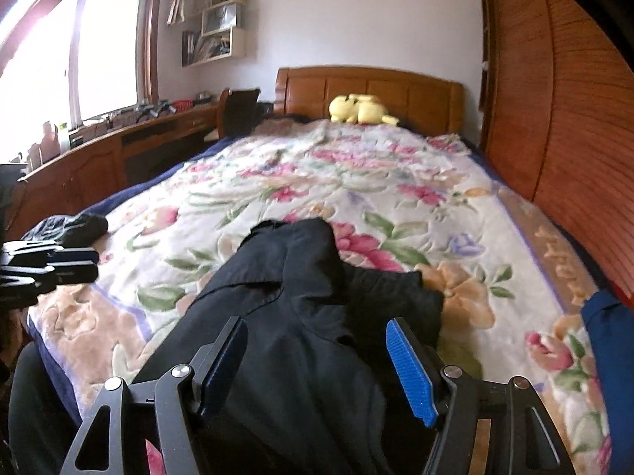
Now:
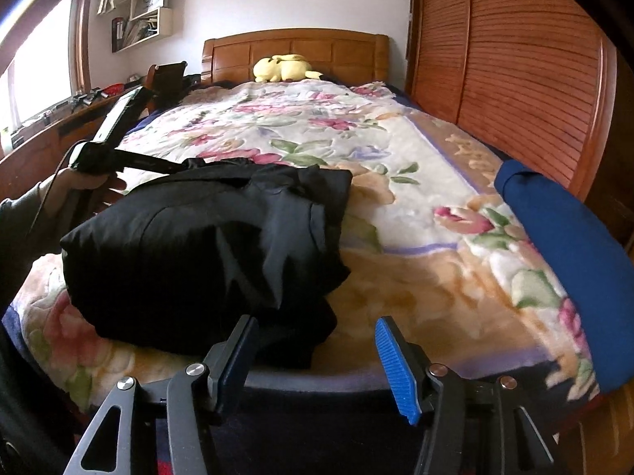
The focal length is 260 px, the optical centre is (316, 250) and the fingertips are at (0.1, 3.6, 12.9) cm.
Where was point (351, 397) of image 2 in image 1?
out of view
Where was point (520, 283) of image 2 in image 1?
[580, 430]
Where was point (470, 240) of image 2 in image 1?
[554, 380]
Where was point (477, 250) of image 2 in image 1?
[557, 394]
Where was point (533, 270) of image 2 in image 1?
[592, 413]
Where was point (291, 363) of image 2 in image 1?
out of view
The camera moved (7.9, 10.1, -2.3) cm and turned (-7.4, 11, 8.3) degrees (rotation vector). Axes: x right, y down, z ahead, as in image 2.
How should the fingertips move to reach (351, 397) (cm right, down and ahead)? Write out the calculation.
In image 1: out of view, so can't triangulate
Depth by eye ≈ 15.0 cm
Right of the camera ≈ 2.3 cm
Down from the camera ≈ 9.6 cm
Offset = (right, down, depth) - fingertips = (2.3, 9.6, 15.0) - (0.1, 3.6, 12.9) = (2.2, 6.0, 2.1) cm
Between the fingers? no
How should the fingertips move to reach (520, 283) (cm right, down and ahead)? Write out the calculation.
In image 1: (580, 430)
Lens distortion: too large to triangulate
Depth by eye ≈ 19.7 cm
Right of the camera ≈ 20.2 cm
Down from the camera ≈ 3.2 cm
Offset = (right, down, depth) - fingertips = (20.2, 3.2, 19.7) - (0.1, 3.6, 12.9) = (20.1, -0.4, 6.8) cm
Between the fingers? no
